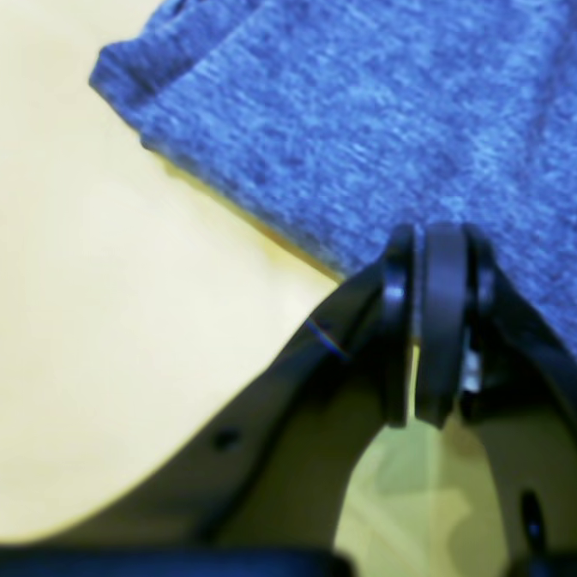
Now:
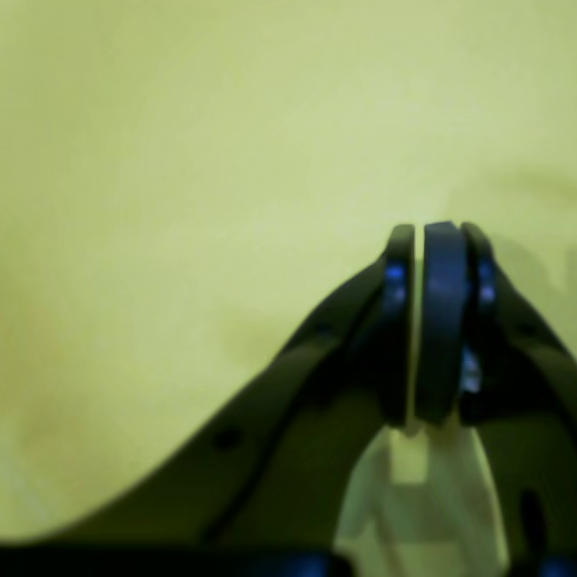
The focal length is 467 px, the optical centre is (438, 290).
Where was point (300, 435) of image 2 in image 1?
on the gripper
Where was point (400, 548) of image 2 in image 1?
out of view
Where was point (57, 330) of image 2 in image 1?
out of view
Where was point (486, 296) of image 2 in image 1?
on the gripper
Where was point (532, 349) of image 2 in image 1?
on the gripper
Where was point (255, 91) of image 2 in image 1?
out of view
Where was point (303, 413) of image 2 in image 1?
on the gripper
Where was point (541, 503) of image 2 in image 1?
on the gripper
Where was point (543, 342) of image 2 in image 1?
on the gripper
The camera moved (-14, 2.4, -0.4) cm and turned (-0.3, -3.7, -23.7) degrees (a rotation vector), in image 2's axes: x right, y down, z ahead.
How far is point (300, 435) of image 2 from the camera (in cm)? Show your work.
Same point in image 1: it moves with the camera, so can't triangulate
Estimated depth ≈ 6.9 cm
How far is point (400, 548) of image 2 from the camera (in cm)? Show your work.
Same point in image 1: out of view, so can't triangulate
Estimated depth ≈ 13.6 cm
